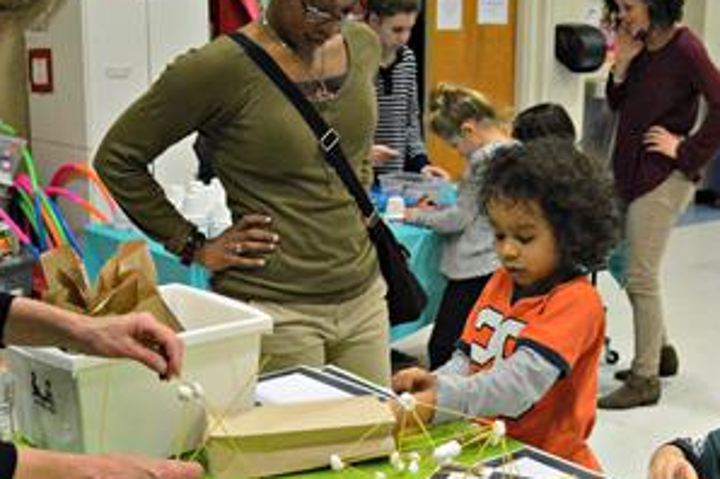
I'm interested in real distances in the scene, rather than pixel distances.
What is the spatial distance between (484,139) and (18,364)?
2.36 metres

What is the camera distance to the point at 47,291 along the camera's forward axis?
177cm

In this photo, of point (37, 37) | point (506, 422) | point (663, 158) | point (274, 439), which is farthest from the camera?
point (37, 37)

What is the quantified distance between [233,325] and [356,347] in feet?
1.88

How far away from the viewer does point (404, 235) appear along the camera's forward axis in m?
3.93

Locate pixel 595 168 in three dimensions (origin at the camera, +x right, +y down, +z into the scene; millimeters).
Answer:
(446, -134, 2089)

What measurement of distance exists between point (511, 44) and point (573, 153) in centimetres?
540

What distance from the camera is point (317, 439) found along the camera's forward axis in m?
1.70

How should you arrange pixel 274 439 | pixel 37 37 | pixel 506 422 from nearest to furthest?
pixel 274 439
pixel 506 422
pixel 37 37

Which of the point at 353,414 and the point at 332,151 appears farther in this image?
the point at 332,151

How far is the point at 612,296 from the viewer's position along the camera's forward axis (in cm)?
613

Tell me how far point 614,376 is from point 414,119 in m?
1.42

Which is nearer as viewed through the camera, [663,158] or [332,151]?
[332,151]

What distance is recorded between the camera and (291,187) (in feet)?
7.08

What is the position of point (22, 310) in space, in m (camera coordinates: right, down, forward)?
(-0.48, 0.10, 1.56)

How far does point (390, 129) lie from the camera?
4825mm

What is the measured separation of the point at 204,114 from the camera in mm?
2112

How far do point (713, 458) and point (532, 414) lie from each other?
37 centimetres

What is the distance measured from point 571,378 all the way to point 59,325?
0.93m

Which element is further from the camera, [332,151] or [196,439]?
[332,151]

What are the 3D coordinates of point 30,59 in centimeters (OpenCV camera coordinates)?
(-145, -79, 491)

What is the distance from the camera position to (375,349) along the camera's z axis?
2.34m

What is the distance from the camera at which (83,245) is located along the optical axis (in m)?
4.48
